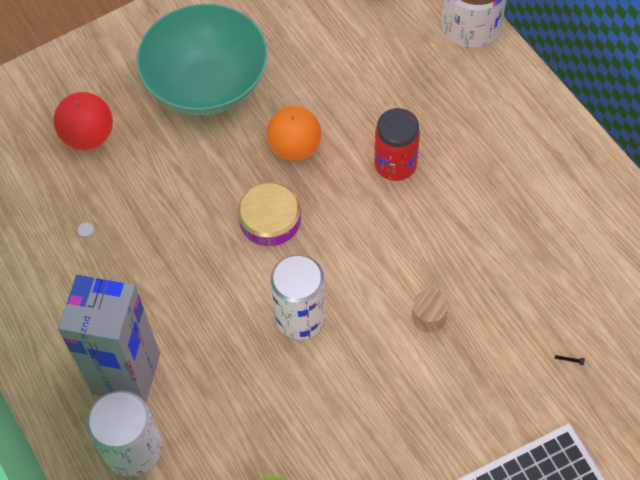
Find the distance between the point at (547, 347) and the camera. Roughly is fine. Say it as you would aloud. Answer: one hundred fifty-three centimetres
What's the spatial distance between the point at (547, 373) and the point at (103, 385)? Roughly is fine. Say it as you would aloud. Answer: fifty-six centimetres
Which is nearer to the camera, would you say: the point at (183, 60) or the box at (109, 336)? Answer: the box at (109, 336)
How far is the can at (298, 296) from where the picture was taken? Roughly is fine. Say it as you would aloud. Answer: one hundred forty-four centimetres
